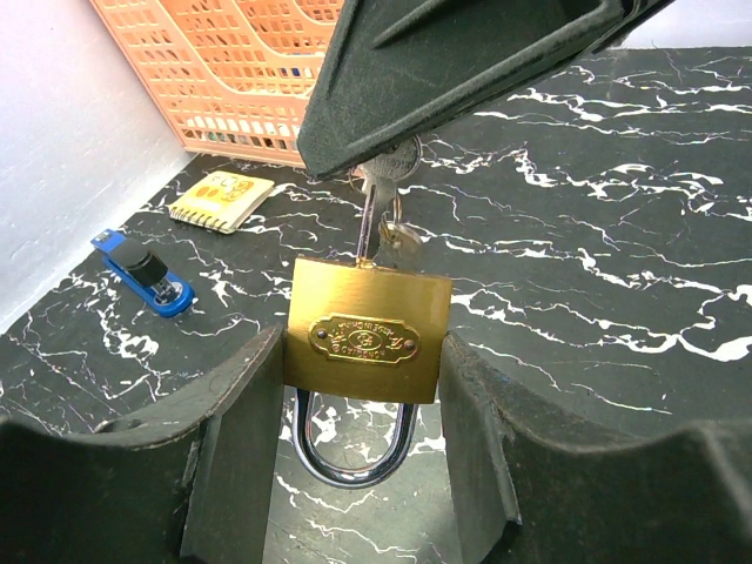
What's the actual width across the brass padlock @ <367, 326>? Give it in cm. 4.5
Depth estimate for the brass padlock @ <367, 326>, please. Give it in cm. 13.4
